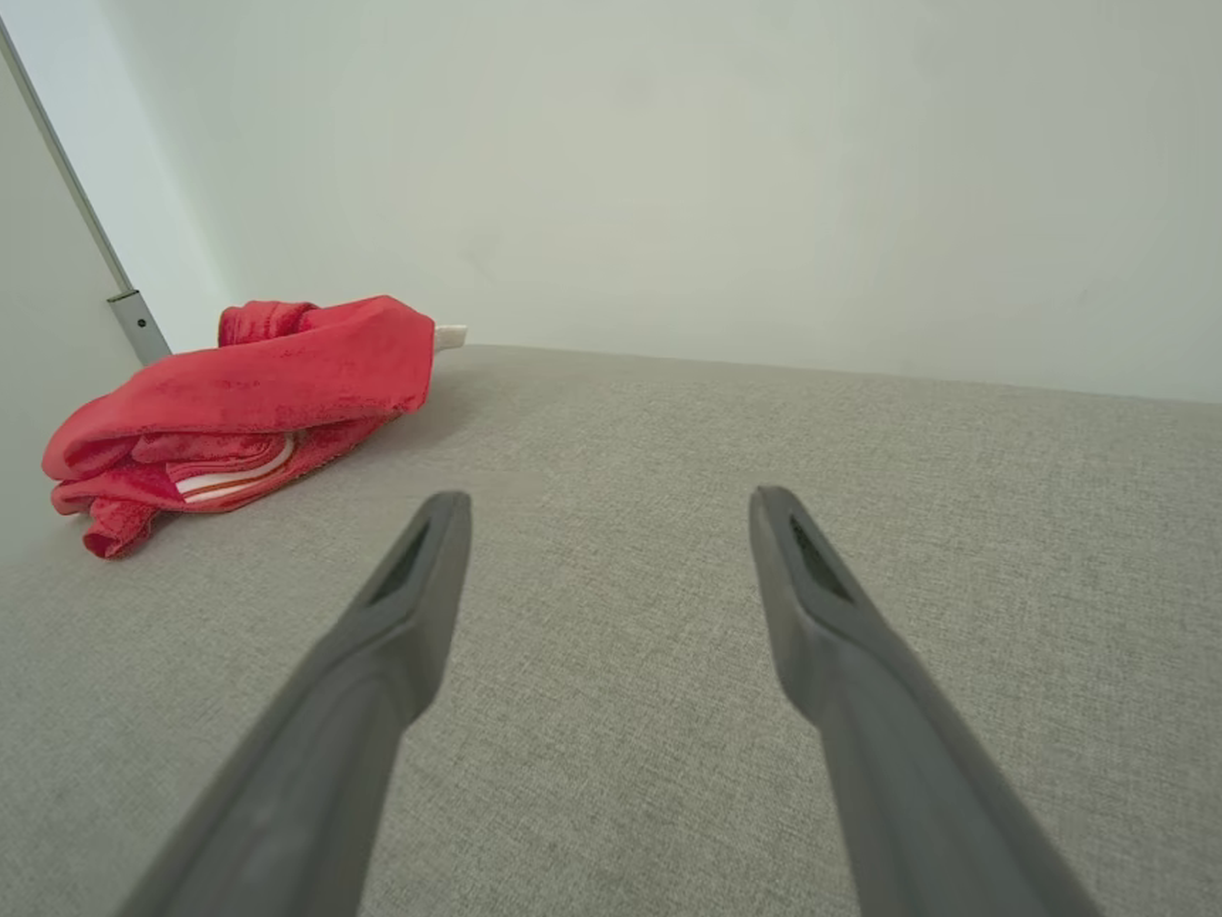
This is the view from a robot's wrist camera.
the garment at column 250, row 402 length: 9.5 in
the garment at column 250, row 402 grip opening: 3.2 in
the garment at column 250, row 402 distance from viewpoint: 14.3 in
